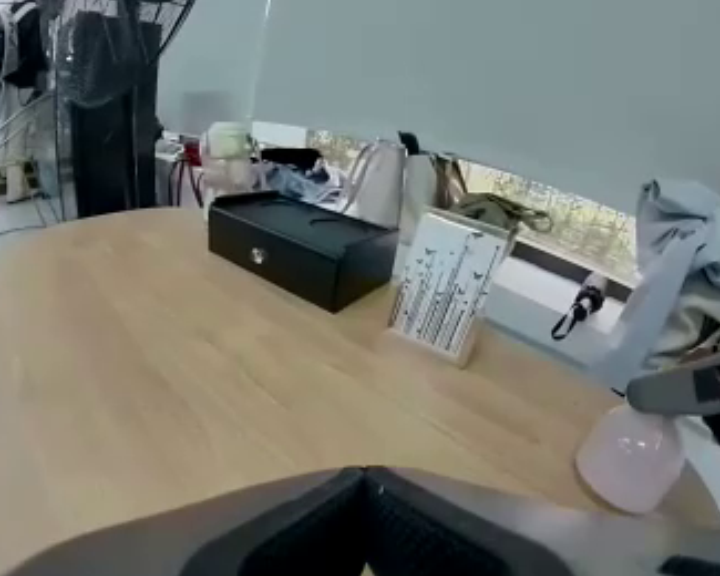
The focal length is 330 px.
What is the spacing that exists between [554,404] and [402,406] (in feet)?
0.543

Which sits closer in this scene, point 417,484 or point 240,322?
point 417,484

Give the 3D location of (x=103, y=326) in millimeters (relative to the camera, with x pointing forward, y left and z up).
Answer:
(284, 256, -36)

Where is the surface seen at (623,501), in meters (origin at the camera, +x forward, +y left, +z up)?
(0.184, -0.199, -0.158)

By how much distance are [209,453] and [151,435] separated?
0.145ft

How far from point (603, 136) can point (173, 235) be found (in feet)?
3.331

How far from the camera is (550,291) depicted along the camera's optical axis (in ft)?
2.590

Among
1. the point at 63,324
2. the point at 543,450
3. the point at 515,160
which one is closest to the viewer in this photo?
the point at 543,450

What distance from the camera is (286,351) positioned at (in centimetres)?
30.9

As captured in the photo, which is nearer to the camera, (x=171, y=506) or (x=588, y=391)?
(x=171, y=506)

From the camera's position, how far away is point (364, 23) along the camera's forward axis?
97.6cm

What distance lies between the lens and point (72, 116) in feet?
3.457

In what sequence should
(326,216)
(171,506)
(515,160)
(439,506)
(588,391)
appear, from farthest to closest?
(515,160) → (326,216) → (588,391) → (171,506) → (439,506)

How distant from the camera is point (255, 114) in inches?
53.12

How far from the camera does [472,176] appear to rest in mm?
1128

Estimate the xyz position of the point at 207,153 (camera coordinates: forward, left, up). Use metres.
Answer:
(0.498, 0.245, 0.219)

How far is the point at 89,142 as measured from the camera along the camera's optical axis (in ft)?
3.752

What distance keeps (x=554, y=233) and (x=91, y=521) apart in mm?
1227

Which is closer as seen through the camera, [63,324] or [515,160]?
[63,324]

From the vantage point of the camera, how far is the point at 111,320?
0.296 meters

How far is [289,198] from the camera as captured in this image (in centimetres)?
54.9

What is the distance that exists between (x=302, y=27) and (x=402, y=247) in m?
0.966

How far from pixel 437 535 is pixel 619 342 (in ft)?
2.187
